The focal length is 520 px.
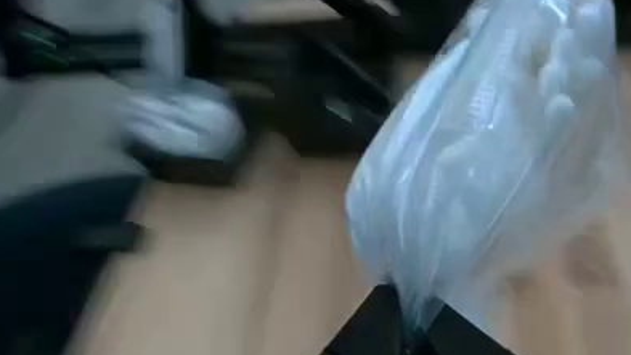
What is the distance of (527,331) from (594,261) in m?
0.081

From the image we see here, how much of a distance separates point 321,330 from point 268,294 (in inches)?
2.15

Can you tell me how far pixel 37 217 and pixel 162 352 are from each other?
220 millimetres

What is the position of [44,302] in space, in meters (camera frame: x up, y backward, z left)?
(-0.105, -0.442, 0.225)

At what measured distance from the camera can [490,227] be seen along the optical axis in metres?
0.099

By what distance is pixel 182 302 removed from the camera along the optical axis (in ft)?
1.358

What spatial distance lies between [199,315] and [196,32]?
0.334 meters

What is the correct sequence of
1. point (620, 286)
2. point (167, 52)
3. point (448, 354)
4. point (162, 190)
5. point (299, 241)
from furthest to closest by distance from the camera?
point (167, 52)
point (162, 190)
point (299, 241)
point (620, 286)
point (448, 354)

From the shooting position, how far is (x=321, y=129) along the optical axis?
450 millimetres

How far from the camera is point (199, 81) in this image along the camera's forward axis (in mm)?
588

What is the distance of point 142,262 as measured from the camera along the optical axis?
0.451m

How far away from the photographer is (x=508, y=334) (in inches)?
13.48

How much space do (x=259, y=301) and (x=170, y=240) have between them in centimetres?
11.1

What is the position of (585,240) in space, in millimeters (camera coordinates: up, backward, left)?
(-48, -382, -207)

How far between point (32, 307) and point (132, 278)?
86 mm

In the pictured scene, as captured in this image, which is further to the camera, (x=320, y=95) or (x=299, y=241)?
(x=320, y=95)

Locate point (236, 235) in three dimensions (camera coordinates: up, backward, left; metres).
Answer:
(-0.050, -0.453, 0.067)

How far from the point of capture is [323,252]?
0.421m

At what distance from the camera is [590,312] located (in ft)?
1.120

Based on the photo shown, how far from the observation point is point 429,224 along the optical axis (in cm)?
9.6

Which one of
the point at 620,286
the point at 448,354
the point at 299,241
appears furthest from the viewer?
the point at 299,241

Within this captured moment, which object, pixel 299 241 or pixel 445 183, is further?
pixel 299 241

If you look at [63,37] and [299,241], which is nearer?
[299,241]
